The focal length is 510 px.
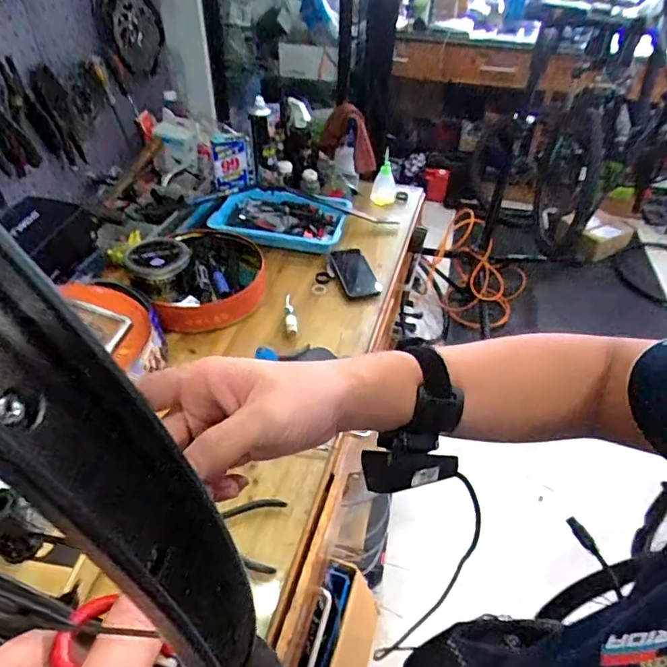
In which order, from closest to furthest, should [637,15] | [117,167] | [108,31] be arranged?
[108,31] < [117,167] < [637,15]

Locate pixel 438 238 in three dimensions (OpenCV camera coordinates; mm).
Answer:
(483, -440, 2364)

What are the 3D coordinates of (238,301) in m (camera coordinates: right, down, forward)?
(-0.195, -0.066, 1.057)

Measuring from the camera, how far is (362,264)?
4.322ft

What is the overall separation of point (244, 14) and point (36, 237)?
75.5 centimetres

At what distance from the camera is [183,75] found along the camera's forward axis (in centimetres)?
134.9

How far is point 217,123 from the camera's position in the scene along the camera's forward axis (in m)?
1.498

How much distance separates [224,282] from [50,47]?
22.52 inches

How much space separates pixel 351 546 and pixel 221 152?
0.998m

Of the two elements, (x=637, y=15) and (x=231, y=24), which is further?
(x=637, y=15)

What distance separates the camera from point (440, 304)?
2.300 meters

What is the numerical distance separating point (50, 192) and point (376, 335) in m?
0.774

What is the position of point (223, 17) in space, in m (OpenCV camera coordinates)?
(-0.279, -0.799, 1.297)

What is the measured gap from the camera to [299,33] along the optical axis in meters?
1.273

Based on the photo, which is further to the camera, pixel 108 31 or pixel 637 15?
pixel 637 15

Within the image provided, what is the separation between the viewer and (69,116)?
111.4cm

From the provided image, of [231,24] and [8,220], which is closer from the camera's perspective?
[8,220]

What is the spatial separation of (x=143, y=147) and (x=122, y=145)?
0.067 meters

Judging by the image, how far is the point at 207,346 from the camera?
100.8 centimetres

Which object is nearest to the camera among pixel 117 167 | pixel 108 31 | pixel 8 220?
pixel 8 220

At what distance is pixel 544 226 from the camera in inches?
106.69

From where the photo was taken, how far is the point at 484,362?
39.6cm

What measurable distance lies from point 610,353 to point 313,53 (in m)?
1.201
